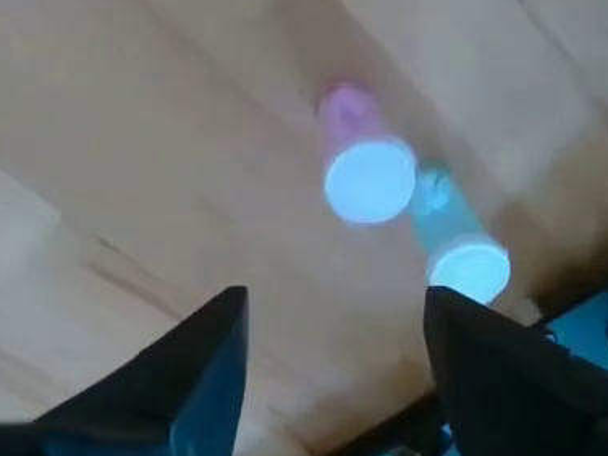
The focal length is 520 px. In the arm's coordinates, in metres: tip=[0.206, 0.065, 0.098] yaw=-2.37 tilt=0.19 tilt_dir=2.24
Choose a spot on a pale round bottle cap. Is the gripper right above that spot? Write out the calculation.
Pale round bottle cap: at (371, 172)
Spot straight below the gripper: (333, 183)
Error right in the image ≈ 0.011 m
Error up in the image ≈ 0.003 m
Image right, in the arm's axes = (cos(yaw), sin(yaw)) = (cos(-2.37), sin(-2.37)) = (-0.717, -0.697)
Image up, in the arm's axes = (-sin(yaw), cos(yaw)) = (0.697, -0.717)
Move = error right * image right + error up * image up = 0.011 * (-0.717, -0.697) + 0.003 * (0.697, -0.717) = (-0.006, -0.010) m
Goal = tip + move = (0.206, 0.065) + (-0.006, -0.010) = (0.200, 0.055) m
Distance to move = sqrt((-0.006)^2 + (-0.010)^2) = 0.012 m
Lined up (within 0.02 m)? 0.012 < 0.02, so yes
